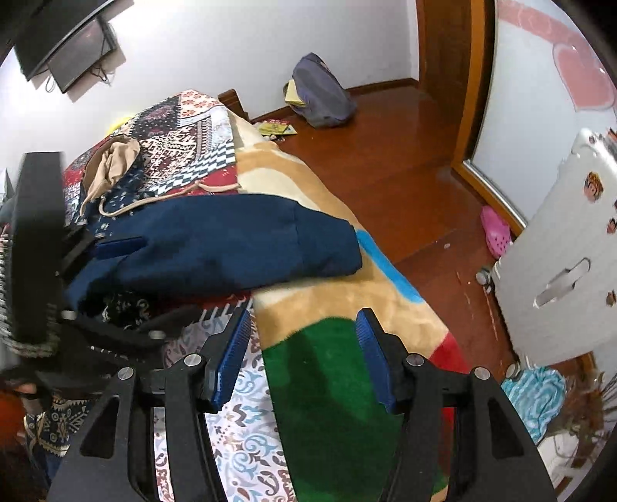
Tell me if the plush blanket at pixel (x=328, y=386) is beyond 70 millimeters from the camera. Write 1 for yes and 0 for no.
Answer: 1
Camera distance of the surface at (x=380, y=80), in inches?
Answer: 53.6 inches
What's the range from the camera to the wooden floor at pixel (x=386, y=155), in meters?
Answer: 1.015 meters
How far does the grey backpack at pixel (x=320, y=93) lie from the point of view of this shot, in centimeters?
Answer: 108.4 centimeters
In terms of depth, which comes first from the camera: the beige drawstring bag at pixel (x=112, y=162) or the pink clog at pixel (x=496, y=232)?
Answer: the beige drawstring bag
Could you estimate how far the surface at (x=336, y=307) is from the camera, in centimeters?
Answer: 17.7 centimeters
